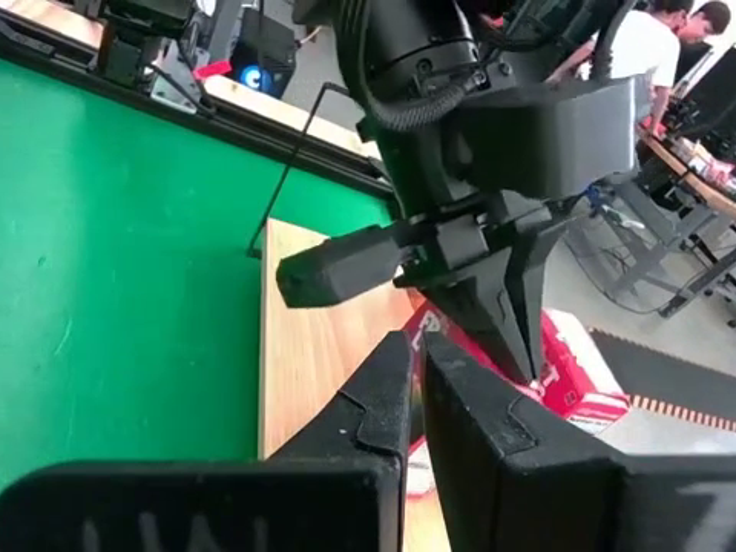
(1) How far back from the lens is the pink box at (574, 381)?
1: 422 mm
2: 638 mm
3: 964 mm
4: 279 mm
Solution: 4
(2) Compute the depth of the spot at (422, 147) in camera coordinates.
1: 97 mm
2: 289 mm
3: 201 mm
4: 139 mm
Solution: 3
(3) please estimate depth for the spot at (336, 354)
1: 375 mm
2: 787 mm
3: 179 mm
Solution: 1
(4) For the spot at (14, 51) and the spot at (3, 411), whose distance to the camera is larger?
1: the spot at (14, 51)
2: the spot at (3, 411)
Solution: 1
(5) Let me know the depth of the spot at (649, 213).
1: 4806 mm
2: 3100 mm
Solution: 2
